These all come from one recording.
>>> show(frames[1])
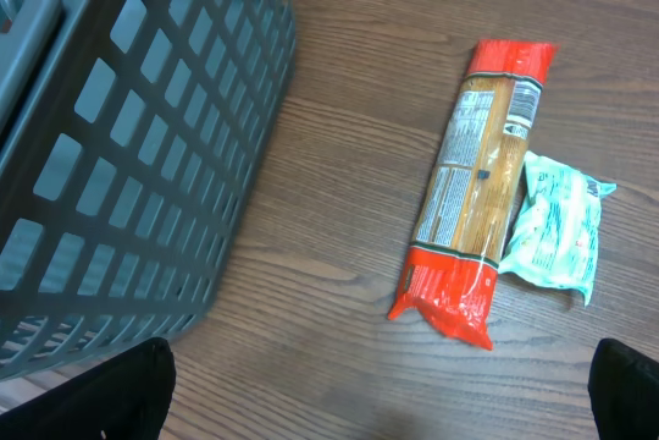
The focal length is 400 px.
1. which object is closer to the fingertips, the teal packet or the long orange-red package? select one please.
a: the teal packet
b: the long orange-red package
b
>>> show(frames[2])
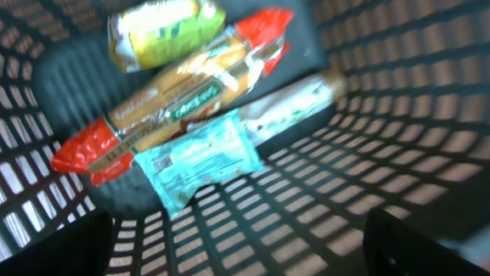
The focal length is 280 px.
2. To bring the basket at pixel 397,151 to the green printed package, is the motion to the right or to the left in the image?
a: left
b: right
a
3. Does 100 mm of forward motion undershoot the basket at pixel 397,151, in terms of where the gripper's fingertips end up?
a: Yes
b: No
a
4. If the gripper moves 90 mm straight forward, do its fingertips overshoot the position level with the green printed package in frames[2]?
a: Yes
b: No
b
